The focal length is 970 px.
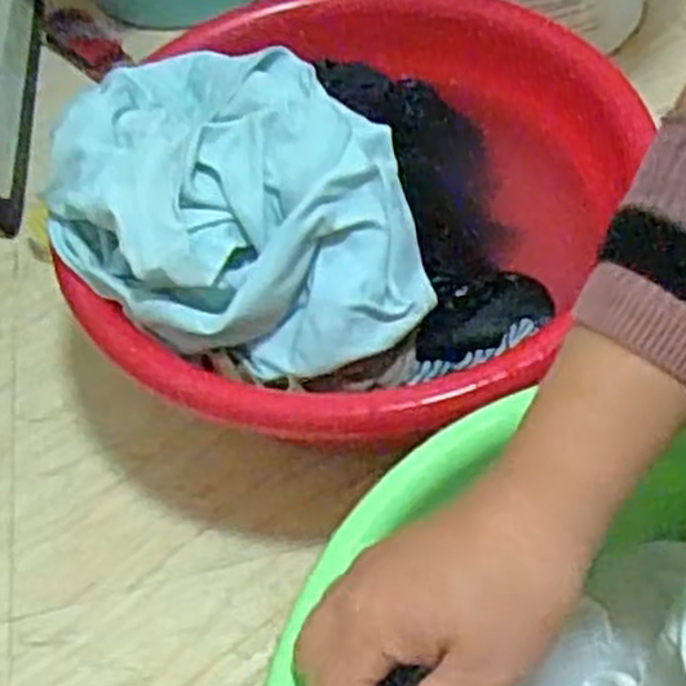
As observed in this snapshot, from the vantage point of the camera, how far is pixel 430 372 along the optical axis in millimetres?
544

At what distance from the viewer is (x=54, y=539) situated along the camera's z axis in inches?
23.90

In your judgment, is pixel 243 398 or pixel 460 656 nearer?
pixel 460 656

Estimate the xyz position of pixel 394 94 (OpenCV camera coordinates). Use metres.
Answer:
(0.037, -0.176, 0.676)

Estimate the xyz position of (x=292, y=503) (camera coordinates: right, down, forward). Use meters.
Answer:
(-0.030, 0.097, 0.598)

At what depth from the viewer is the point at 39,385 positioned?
66.7cm

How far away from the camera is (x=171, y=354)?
0.52 m

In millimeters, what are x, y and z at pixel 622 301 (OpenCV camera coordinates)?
(100, -15, 341)

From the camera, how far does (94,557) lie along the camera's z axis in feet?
1.96

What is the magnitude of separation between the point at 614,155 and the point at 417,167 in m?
0.13

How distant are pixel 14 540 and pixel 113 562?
0.213 feet

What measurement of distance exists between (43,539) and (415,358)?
0.26 m

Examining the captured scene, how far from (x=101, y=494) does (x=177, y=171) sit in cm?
22.1

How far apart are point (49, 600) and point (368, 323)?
253 millimetres

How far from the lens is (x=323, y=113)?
1.768ft

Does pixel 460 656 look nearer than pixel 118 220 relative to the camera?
Yes

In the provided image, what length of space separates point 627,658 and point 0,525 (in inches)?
14.95

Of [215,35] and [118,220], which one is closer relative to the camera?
[118,220]

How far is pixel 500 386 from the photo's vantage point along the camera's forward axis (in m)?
0.49

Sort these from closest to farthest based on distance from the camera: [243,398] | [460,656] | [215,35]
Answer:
[460,656], [243,398], [215,35]

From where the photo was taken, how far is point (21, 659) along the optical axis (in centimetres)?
56.2

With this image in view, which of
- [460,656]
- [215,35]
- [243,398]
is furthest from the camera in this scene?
[215,35]

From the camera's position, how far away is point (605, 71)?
643mm
